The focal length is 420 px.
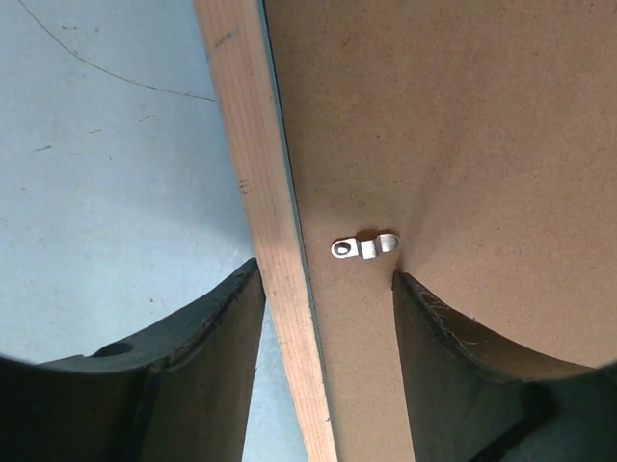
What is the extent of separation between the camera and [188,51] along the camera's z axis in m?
0.12

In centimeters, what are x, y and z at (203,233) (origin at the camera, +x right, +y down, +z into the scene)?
(-3.7, 0.1, 15.1)

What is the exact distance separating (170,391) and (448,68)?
10.6cm

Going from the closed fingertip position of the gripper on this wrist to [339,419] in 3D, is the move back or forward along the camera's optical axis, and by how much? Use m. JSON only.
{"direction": "forward", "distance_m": 0.056}

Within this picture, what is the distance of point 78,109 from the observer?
4.98 inches

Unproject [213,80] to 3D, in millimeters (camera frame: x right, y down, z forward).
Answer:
(-24, -39, 108)

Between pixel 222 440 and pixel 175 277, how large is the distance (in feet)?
0.28

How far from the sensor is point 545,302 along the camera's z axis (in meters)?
0.16

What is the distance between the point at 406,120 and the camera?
0.404ft

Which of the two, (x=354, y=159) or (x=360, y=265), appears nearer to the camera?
(x=354, y=159)

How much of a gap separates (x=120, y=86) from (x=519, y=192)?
0.424ft

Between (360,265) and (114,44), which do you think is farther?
(360,265)

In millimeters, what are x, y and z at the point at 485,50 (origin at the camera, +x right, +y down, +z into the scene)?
(49, -50, 111)

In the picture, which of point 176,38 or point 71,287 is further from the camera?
point 71,287

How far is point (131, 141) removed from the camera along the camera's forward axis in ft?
0.43

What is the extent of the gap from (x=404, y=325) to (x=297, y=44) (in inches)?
3.30

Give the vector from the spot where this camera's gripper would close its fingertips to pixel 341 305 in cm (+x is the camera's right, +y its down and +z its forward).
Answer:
(0.6, 1.1, 1.5)

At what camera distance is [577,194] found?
0.14 metres

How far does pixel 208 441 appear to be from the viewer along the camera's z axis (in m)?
0.08

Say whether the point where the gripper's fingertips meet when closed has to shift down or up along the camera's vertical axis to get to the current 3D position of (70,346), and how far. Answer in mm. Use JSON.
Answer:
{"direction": "down", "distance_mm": 32}

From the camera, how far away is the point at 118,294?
0.548ft

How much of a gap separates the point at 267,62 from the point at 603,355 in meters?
0.19

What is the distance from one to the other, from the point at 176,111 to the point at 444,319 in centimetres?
9.6

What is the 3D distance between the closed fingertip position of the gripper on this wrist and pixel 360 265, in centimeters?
1.4

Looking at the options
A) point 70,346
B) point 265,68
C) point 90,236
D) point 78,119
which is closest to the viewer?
point 265,68

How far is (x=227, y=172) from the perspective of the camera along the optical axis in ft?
0.45

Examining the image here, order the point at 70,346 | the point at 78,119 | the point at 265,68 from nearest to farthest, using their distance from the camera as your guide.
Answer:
the point at 265,68 → the point at 78,119 → the point at 70,346
